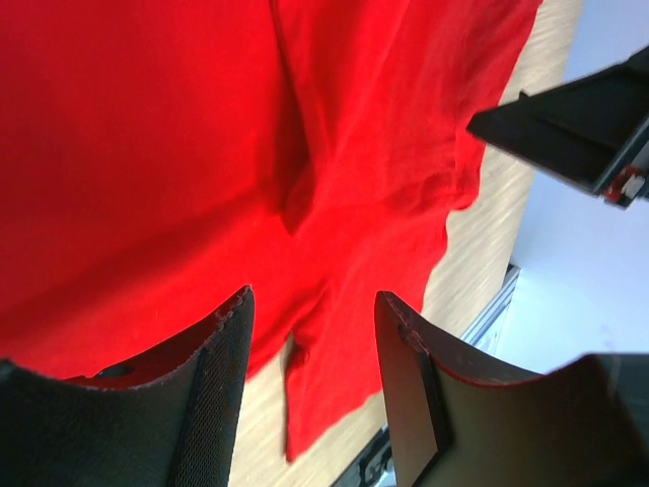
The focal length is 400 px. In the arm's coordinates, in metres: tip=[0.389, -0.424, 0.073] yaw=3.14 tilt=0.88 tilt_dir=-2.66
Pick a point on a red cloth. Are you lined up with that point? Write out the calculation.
Red cloth: at (199, 149)
Spot straight below the gripper: (237, 249)
Offset right in the image: about -0.012 m
Offset up in the image: about 0.048 m
Image right, in the arm's axes = (cos(yaw), sin(yaw)) = (cos(3.14), sin(3.14)) = (-1.000, 0.002)
Image up, in the arm's axes = (-sin(yaw), cos(yaw)) = (-0.002, -1.000)
Move = offset right * image right + offset up * image up = -0.012 * (-1.000, 0.002) + 0.048 * (-0.002, -1.000) = (0.012, -0.048) m
Target = tip + move = (0.389, -0.424) + (0.012, -0.048) = (0.401, -0.472) m
Length of the move = sqrt(0.012^2 + (-0.048)^2) = 0.049 m
Lined up (within 0.02 m)? 0.049 >= 0.02, so no
